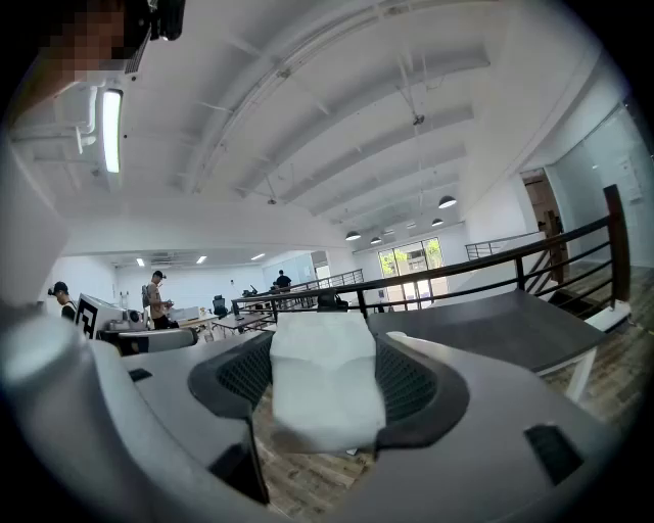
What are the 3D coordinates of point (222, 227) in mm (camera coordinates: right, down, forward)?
(-2490, -798, 3262)

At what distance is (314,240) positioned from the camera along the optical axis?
6023 millimetres

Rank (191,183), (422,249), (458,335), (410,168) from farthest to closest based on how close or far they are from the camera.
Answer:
(422,249) > (410,168) > (191,183) > (458,335)

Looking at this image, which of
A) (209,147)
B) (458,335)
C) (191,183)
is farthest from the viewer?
(191,183)

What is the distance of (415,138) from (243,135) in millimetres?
3776

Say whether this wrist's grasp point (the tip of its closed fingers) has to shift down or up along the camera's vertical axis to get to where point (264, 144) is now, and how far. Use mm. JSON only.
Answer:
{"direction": "up", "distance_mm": 2308}

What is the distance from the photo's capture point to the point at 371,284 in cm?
139.7

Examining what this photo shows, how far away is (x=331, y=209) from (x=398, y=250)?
3.95 metres

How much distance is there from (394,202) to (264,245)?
5.15m

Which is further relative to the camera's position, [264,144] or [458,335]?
[264,144]

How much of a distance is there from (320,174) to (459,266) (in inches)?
159.96

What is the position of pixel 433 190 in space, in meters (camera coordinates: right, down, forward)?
(4.209, -2.741, 5.028)

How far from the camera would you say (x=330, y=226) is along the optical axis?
7111 millimetres

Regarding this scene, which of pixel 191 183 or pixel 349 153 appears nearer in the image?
pixel 191 183

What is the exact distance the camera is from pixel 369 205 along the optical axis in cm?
626.6

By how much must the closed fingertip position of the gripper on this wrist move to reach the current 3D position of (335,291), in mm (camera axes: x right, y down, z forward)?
(94, 231, 1277)

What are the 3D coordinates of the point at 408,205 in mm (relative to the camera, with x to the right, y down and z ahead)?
(3715, -2477, 6302)

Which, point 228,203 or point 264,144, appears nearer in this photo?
point 264,144

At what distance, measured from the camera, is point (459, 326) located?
0.67 m

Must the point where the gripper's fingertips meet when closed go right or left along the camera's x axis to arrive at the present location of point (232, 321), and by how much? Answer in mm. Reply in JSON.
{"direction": "left", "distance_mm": 1467}

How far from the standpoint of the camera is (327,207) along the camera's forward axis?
575.7 centimetres

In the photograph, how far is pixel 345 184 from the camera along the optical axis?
4.75m

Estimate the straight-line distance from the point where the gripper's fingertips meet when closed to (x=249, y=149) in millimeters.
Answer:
3568

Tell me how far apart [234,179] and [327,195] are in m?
3.11

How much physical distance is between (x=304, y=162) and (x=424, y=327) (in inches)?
158.34

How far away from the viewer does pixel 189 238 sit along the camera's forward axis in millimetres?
2585

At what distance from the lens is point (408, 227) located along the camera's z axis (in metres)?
6.97
